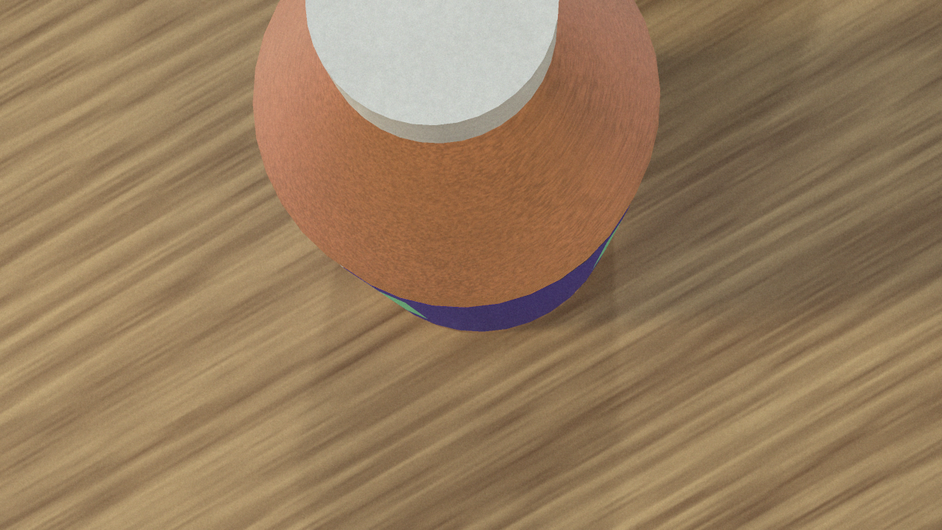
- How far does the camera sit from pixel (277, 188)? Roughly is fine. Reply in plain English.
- Maybe 24 cm.
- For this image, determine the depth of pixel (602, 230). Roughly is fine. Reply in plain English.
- About 23 cm from the camera.
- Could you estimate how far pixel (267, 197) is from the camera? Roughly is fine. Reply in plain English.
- I'd estimate 38 cm.
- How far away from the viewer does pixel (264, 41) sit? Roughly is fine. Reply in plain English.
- Looks like 24 cm.
